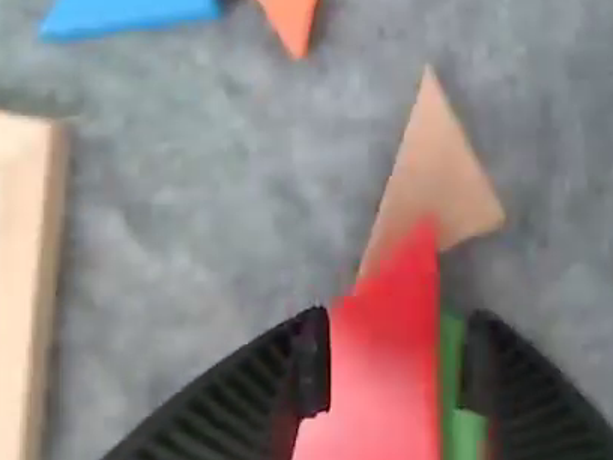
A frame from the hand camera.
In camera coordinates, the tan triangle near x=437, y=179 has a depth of 5 inches.
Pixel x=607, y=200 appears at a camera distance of 6 inches.
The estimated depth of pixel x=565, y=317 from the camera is 6 inches.
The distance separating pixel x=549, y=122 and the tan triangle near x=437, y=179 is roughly 1 inch.
